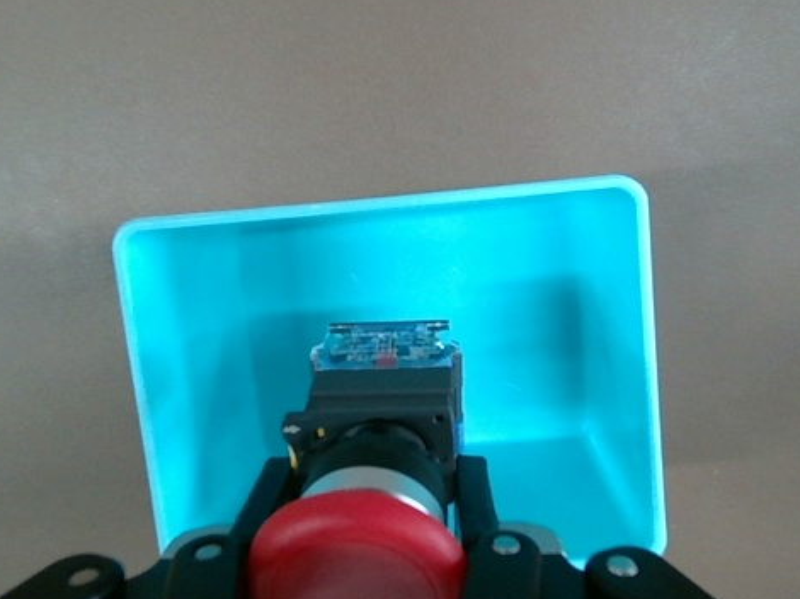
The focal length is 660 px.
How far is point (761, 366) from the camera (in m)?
0.24
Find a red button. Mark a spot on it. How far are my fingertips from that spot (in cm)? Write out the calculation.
Where the fingertips would meet: at (375, 495), depth: about 16.4 cm
Red button: at (353, 569), depth: about 11.0 cm
Ahead = object depth - fingertip depth = 11.0 - 16.4 = -5.4 cm
Right of the fingertips: about 0.0 cm
Down from the fingertips: about -0.8 cm
Straight-line distance = sqrt(ahead^2 + right^2 + down^2) = sqrt((-5.4)^2 + 0.0^2 + (-0.8)^2) = 5.5 cm
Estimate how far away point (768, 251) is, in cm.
23.5
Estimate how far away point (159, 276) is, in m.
0.20
